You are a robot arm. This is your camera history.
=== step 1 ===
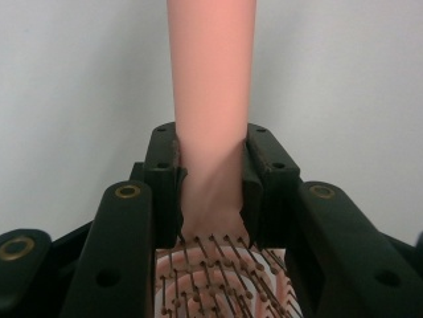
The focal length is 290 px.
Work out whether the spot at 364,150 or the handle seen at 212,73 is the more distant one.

The spot at 364,150.

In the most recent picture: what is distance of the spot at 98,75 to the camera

150 mm.

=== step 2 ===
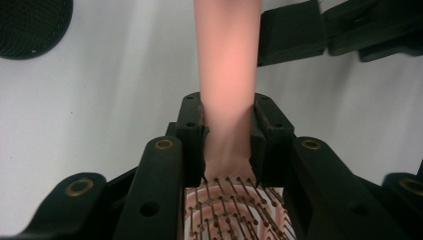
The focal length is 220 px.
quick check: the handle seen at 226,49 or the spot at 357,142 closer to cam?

The handle seen at 226,49.

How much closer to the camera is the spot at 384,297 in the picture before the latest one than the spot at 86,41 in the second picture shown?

112 mm.

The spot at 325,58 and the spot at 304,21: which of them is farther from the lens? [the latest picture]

The spot at 325,58.

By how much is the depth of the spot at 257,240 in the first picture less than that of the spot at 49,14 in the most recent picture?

64 mm.

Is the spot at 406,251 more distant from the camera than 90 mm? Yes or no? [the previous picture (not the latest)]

No.

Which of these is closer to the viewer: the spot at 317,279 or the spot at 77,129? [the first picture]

The spot at 317,279.

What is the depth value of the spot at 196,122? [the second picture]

77 mm.

